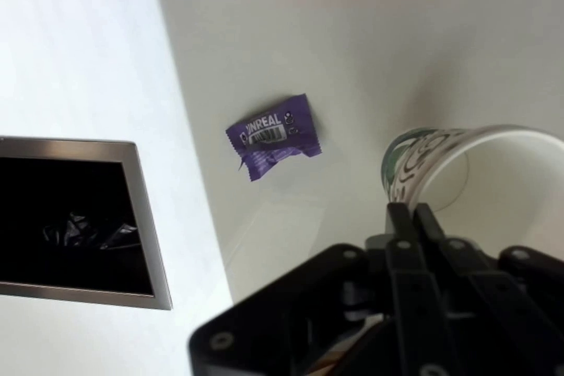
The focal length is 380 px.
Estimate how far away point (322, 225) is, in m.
0.345
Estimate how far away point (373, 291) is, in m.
0.123
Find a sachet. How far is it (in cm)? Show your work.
Position in the image: (274, 136)
Edges: (237, 153), (313, 121)
Size in the image = sqrt((313 - 237)^2 + (153 - 121)^2) = 82 px
Physical size ≈ 6.9 cm
Distance from the camera = focal length * physical size / size in the image = 380 * 6.9 / 82 = 32.0 cm
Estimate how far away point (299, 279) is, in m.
0.107
